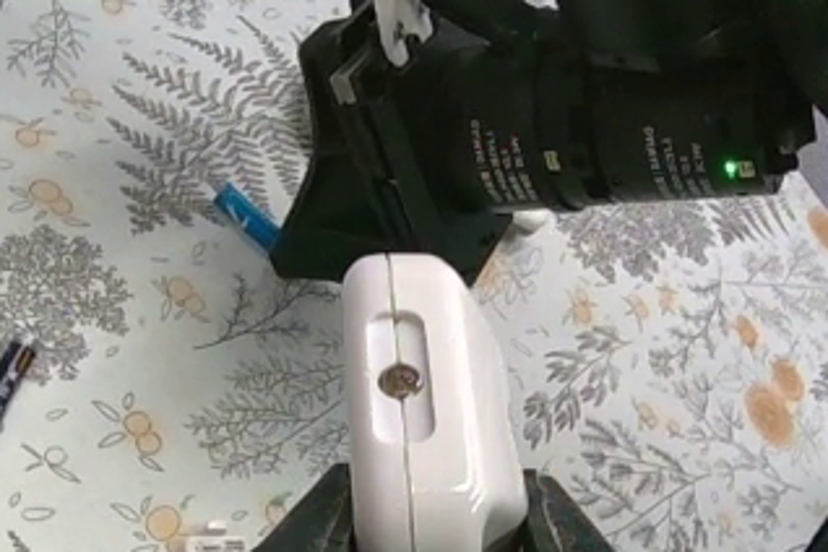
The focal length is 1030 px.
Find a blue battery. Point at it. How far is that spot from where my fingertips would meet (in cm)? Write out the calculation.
Where the fingertips would meet: at (446, 492), depth ≈ 14.9 cm
Blue battery: at (230, 196), depth ≈ 41.9 cm
Forward = object depth - fingertip depth = 41.9 - 14.9 = 27.0 cm
Right of the fingertips ≈ -9.1 cm
Down from the fingertips ≈ -8.9 cm
Total distance = √(forward² + right² + down²) = √(27.0² + (-9.1)² + (-8.9)²) = 29.8 cm
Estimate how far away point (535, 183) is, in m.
0.325
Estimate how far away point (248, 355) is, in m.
0.396
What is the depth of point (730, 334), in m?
0.604
